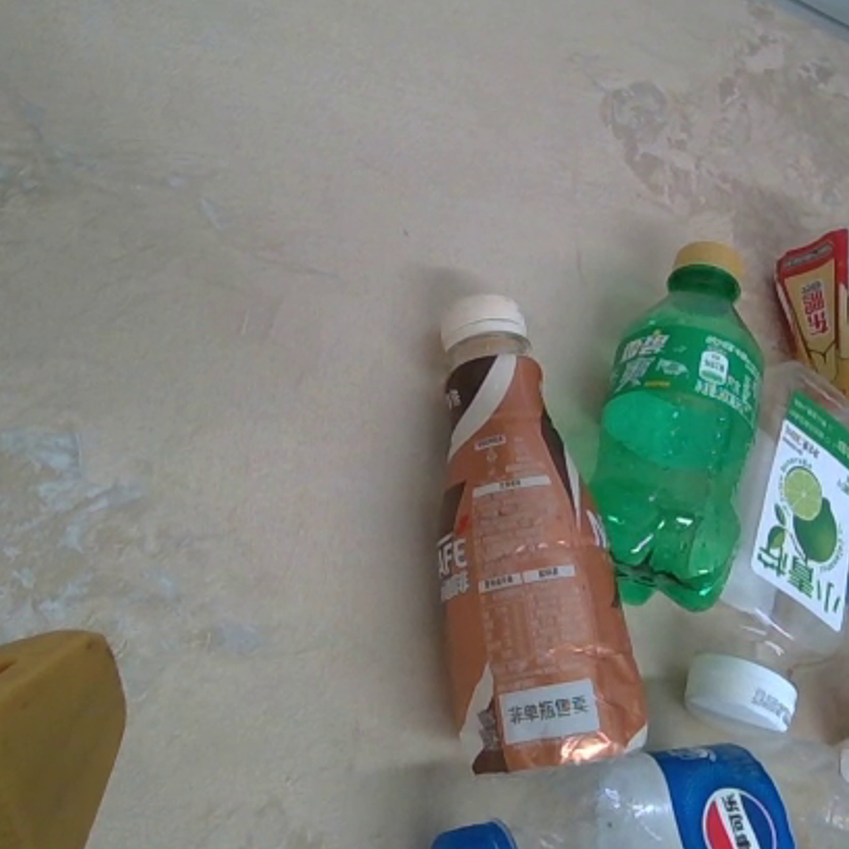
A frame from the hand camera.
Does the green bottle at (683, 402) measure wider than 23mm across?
Yes
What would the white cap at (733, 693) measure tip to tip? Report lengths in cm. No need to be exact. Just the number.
4
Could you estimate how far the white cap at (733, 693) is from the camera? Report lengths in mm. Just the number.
299
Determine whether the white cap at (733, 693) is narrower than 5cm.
Yes
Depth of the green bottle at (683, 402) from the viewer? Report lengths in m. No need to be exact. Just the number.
0.31
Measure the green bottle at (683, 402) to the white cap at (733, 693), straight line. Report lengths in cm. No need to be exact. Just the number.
11
